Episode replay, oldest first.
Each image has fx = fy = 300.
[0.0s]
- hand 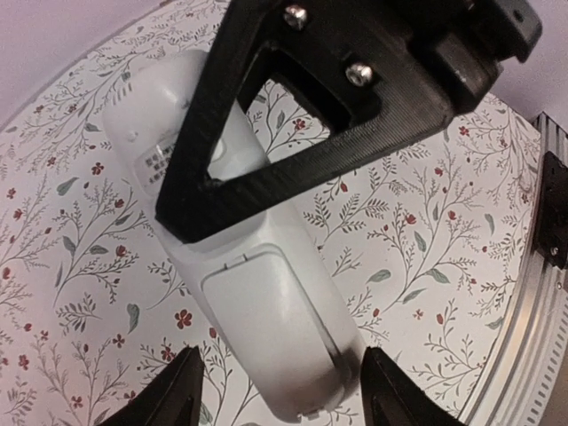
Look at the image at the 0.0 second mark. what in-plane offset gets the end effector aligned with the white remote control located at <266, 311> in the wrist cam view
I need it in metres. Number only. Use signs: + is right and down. (-0.005, -0.023)
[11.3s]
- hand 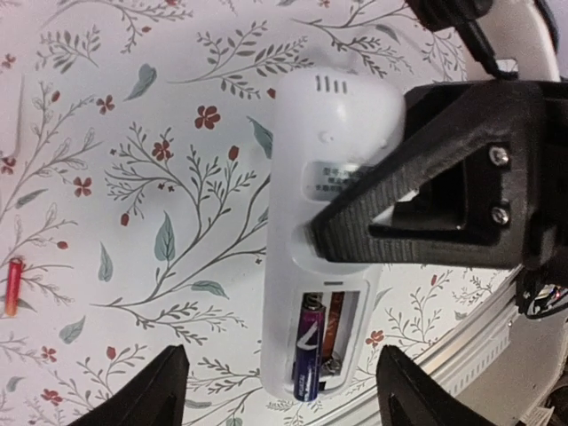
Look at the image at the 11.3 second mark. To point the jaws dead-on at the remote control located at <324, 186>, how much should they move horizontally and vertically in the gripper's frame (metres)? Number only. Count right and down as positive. (0.012, -0.055)
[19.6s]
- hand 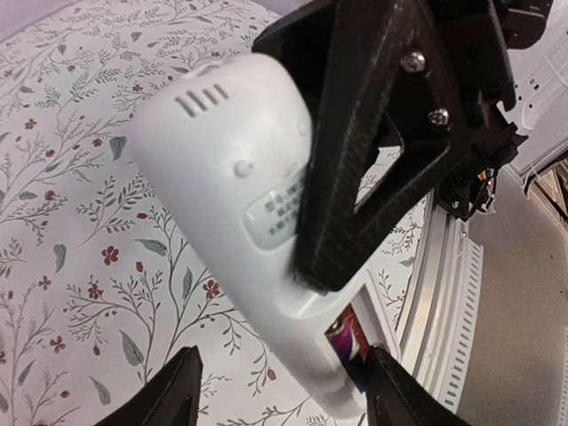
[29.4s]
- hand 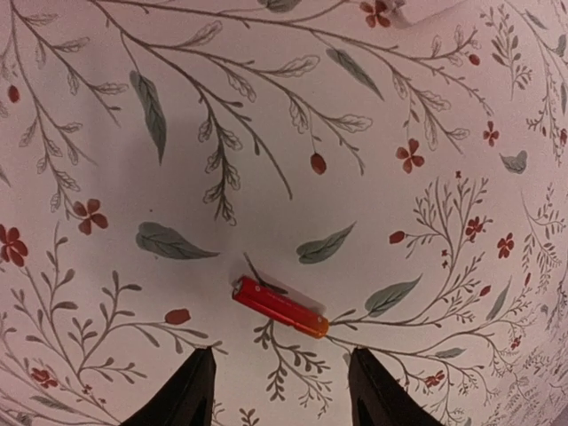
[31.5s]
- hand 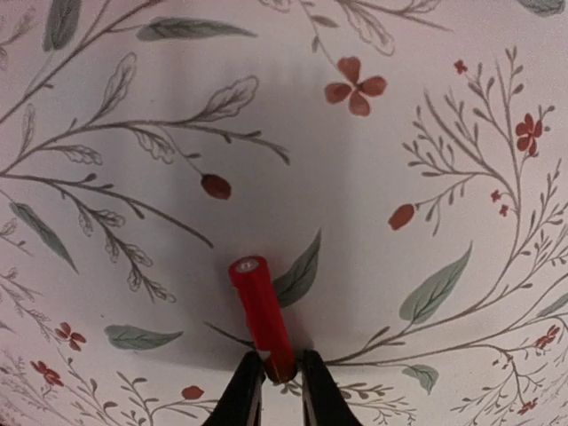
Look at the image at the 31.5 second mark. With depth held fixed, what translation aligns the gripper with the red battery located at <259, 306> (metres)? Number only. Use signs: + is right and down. (-0.006, -0.029)
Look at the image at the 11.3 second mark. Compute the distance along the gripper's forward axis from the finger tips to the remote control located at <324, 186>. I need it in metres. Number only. 0.021
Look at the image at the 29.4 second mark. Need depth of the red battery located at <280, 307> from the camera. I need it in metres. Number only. 0.115
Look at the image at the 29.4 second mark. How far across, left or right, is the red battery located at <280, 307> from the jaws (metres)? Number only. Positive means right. -0.001
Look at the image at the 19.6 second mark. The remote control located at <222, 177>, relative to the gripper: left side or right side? left
